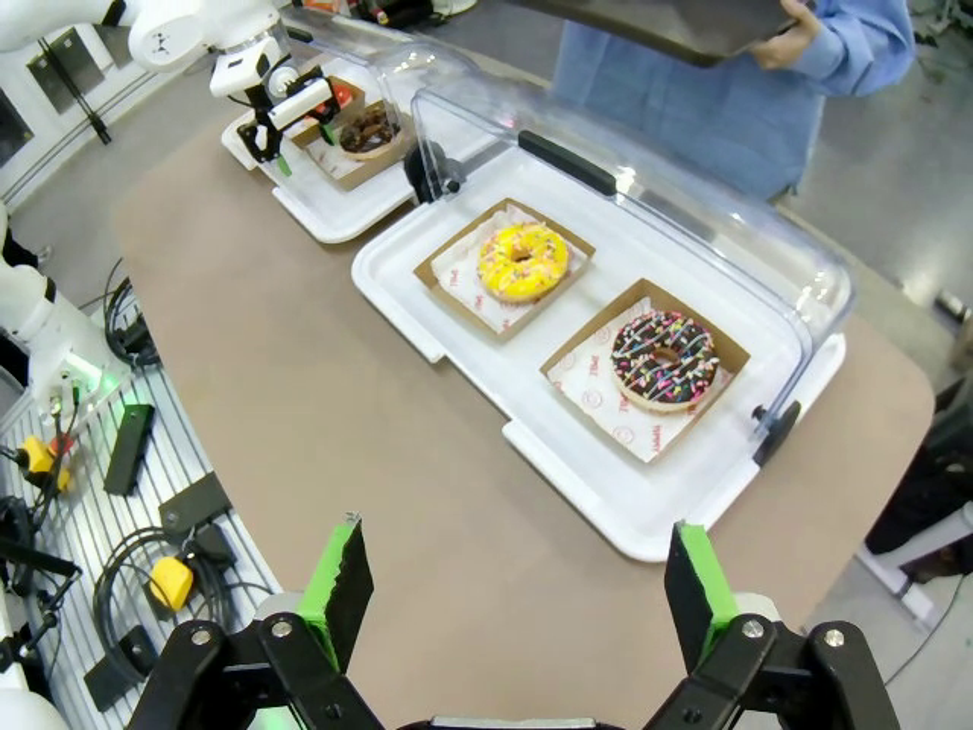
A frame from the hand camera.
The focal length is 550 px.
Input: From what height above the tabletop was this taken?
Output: It's 45.2 cm up.
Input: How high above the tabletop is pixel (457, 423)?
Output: It's 0.0 cm up.
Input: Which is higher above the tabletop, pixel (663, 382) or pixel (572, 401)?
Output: Pixel (663, 382) is higher.
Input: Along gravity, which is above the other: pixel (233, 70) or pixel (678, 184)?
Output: It's pixel (233, 70).
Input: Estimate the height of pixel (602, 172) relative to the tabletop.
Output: Its height is 20.3 cm.
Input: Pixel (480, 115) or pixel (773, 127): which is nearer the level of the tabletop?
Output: It's pixel (773, 127).
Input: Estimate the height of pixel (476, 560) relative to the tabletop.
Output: Its height is 0.0 cm.
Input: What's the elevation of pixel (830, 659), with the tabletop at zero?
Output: Its height is 35.1 cm.
